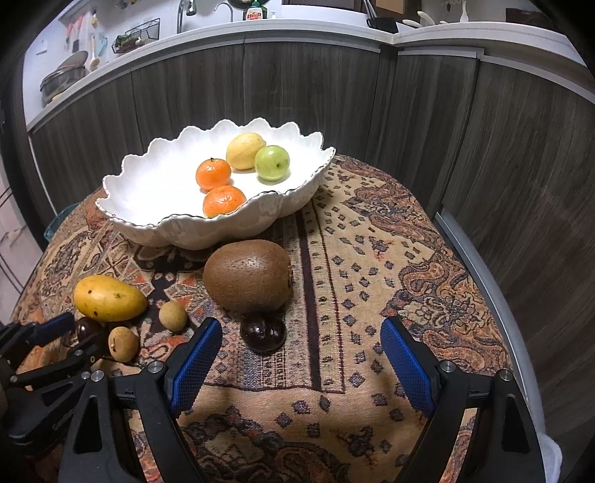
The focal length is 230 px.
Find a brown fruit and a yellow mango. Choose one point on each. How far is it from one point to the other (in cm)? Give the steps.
Brown fruit: pixel (246, 277), depth ≈ 13.5 cm
Yellow mango: pixel (106, 304), depth ≈ 12.2 cm
Offset in the image plane ≈ 11.4 cm
Depth offset = 13.5 − 12.2 = 1.3 cm
Distance = √(offset in the image plane² + depth offset²) = √(11.4² + 1.3²) = 11.5 cm
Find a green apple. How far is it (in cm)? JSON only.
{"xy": [271, 161], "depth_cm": 26.9}
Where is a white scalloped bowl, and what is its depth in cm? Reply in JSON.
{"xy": [153, 201], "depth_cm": 25.0}
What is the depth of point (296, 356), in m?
0.14
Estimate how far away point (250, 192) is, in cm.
27.7
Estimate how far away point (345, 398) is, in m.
0.12
